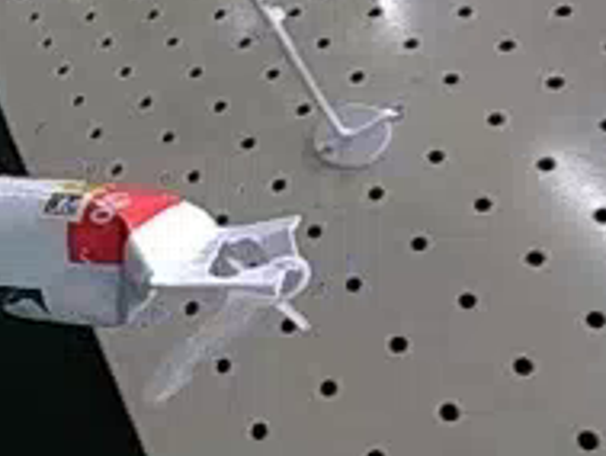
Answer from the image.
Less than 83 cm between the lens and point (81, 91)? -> Yes
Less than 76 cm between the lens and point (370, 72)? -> Yes
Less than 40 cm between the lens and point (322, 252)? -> Yes
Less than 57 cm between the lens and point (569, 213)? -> Yes
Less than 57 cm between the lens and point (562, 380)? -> Yes
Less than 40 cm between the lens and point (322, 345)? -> Yes
